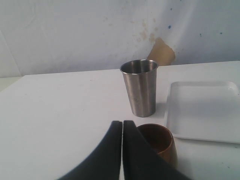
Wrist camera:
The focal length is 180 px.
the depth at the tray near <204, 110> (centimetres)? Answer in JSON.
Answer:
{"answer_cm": 42.3}
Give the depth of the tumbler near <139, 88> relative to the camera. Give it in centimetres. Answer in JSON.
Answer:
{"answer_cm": 38.3}
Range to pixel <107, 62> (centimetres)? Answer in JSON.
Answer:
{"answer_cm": 79.8}
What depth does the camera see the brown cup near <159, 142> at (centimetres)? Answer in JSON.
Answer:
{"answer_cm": 29.4}
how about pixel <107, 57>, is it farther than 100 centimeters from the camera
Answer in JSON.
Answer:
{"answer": false}
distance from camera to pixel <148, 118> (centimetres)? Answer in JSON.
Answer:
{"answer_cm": 42.4}
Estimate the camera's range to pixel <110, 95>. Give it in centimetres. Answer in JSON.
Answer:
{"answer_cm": 55.0}
